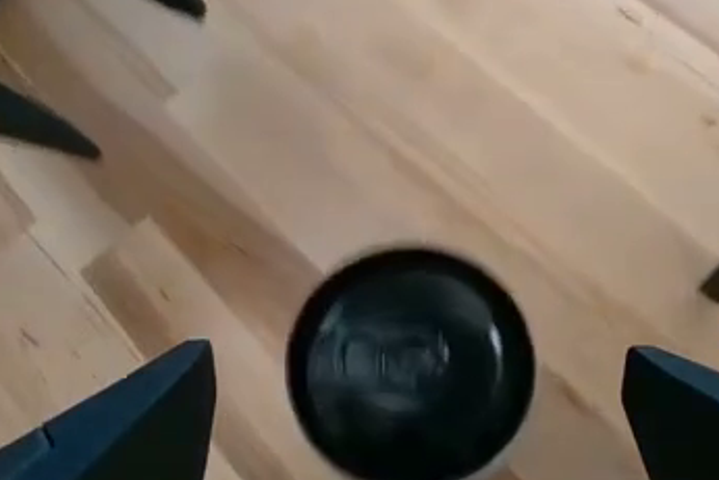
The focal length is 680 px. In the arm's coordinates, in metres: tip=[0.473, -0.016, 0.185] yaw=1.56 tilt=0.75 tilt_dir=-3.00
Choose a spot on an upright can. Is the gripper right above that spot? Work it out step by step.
Upright can: pixel (410, 372)
Where the gripper would land: (447, 405)
Offset right in the picture ≈ -0.007 m
Offset up in the picture ≈ 0.007 m
Picture right, in the arm's axes = (cos(yaw), sin(yaw)) = (cos(1.56), sin(1.56)) = (0.011, 1.000)
Picture up, in the arm's axes = (-sin(yaw), cos(yaw)) = (-1.000, 0.011)
Move = offset right × picture right + offset up × picture up = -0.007 × (0.011, 1.000) + 0.007 × (-1.000, 0.011) = (-0.007, -0.007) m
Target = tip + move = (0.473, -0.016) + (-0.007, -0.007) = (0.466, -0.023) m
Length of the move = √((-0.007)² + (-0.007)²) = 0.010 m
Lined up (within 0.02 m)? 0.010 < 0.02, so yes
